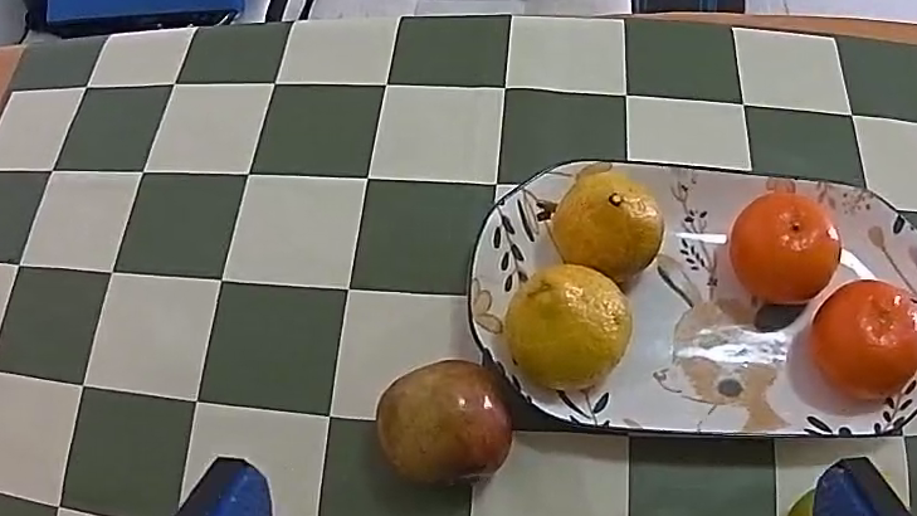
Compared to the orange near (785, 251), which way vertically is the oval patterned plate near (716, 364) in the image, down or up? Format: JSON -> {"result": "down"}
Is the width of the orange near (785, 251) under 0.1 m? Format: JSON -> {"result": true}
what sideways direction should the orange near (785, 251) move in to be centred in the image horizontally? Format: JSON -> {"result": "left"}
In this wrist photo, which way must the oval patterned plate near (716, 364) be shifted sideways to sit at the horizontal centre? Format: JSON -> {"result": "left"}
